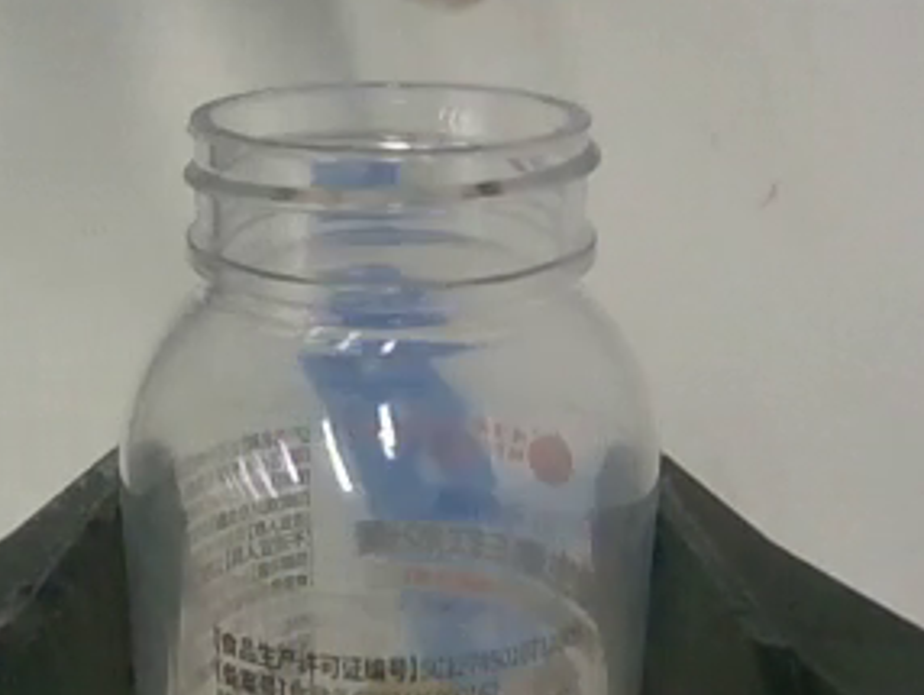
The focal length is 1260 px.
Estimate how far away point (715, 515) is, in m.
0.119
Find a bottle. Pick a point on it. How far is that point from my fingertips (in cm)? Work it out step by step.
Where the fingertips would meet: pixel (393, 471), depth ≈ 14.9 cm
Bottle: pixel (389, 460), depth ≈ 10.3 cm
Forward = object depth - fingertip depth = 10.3 - 14.9 = -4.6 cm
Right of the fingertips ≈ 0.0 cm
Down from the fingertips ≈ -0.6 cm
Distance = sqrt(forward^2 + right^2 + down^2) = sqrt((-4.6)^2 + 0.0^2 + (-0.6)^2) = 4.6 cm
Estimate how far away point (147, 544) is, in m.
0.116
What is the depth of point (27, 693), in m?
0.088
